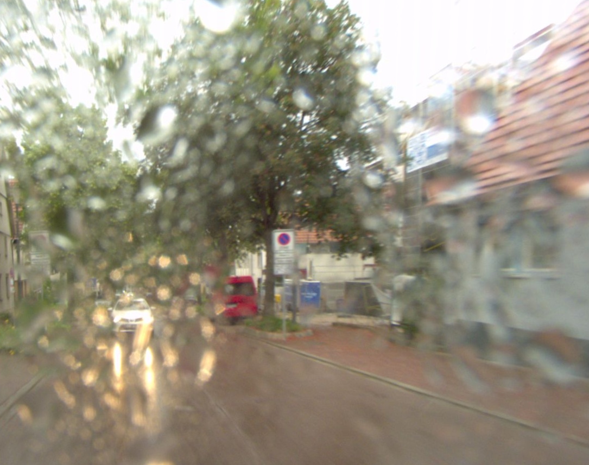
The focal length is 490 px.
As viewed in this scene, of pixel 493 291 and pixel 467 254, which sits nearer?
pixel 493 291

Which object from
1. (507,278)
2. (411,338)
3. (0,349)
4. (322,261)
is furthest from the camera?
(322,261)

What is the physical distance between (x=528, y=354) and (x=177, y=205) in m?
12.7

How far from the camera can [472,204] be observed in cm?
1081

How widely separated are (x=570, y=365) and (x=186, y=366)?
6.80 m

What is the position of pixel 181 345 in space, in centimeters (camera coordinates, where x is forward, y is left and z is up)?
(1490, 354, -350)

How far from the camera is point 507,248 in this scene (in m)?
10.7

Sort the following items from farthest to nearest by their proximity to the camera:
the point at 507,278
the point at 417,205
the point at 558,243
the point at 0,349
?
the point at 417,205
the point at 0,349
the point at 507,278
the point at 558,243

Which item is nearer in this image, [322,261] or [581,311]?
[581,311]

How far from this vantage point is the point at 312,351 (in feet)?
45.2

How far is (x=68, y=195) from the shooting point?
22.9 meters

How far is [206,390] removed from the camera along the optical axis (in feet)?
26.4

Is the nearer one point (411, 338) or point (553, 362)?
point (553, 362)

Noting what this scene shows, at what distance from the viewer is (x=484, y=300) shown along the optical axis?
10931mm

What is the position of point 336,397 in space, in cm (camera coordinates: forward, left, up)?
(789, -58, -257)

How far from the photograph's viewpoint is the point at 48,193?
22.1 m

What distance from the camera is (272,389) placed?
8316 millimetres

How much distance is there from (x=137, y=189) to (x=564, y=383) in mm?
19994

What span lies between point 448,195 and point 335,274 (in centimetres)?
2715

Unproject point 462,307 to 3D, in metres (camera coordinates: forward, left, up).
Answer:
(11.56, -3.23, -1.63)

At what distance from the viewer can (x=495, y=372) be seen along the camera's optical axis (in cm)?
1016

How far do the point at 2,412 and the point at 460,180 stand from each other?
1069 cm

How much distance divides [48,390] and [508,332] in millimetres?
8380
